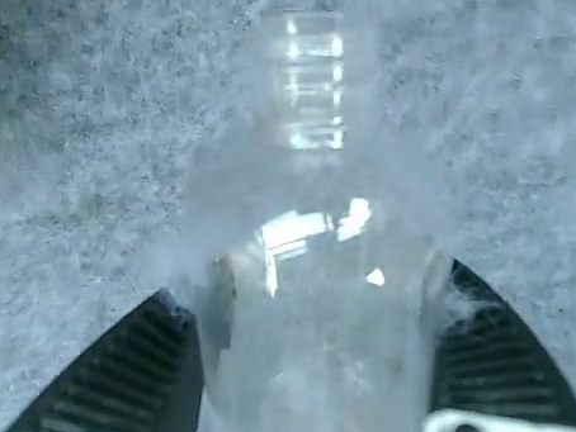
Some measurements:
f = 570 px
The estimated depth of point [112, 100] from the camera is fifteen centimetres.
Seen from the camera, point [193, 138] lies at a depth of sixteen centimetres.
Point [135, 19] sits fourteen centimetres from the camera.
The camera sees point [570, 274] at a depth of nineteen centimetres.
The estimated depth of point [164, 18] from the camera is fourteen centimetres.
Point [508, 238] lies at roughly eighteen centimetres from the camera.
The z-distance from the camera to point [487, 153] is sixteen centimetres.
